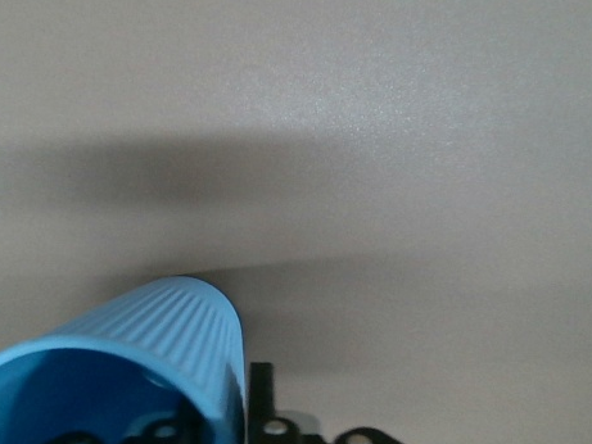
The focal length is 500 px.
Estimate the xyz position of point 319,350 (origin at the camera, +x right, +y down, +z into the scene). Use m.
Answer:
(0.010, 0.060, 0.233)

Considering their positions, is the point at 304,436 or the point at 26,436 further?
the point at 26,436

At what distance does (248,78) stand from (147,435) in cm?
14.9

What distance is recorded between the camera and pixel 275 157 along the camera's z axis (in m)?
0.22

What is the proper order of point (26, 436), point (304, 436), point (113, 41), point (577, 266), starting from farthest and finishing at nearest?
point (577, 266)
point (113, 41)
point (26, 436)
point (304, 436)

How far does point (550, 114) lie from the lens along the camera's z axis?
0.725ft

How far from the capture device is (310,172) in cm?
22.0

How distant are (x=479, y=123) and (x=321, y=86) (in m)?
0.07

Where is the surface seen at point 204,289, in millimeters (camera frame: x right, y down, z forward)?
(-39, 29, 211)

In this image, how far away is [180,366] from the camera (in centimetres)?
12.1

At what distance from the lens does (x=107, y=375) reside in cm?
20.2

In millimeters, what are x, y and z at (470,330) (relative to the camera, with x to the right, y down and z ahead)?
(80, 50, 235)

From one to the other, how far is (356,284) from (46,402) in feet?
0.44

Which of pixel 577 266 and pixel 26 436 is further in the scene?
pixel 577 266

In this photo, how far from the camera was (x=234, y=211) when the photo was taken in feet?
0.72

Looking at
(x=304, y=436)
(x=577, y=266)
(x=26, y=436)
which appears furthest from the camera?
(x=577, y=266)

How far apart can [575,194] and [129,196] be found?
0.652 feet

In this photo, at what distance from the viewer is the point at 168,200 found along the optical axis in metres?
0.22

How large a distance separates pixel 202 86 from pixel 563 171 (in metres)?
0.16

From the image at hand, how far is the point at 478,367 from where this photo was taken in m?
0.24

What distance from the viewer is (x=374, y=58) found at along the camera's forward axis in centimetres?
21.3

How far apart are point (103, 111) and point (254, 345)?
126 millimetres

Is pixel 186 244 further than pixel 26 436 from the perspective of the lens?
Yes
